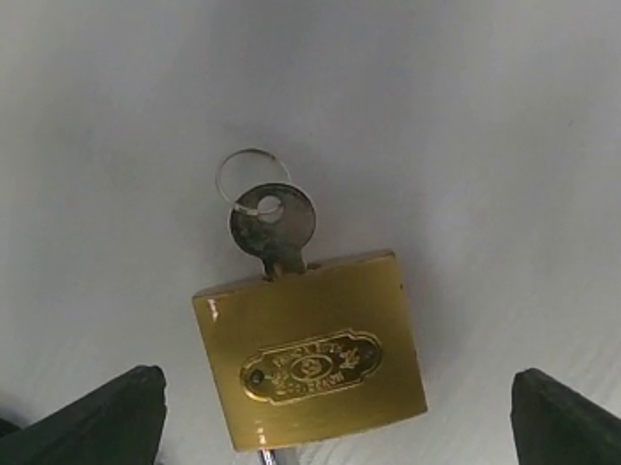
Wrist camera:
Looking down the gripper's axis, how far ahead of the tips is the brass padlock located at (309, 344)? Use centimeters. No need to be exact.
1 cm.
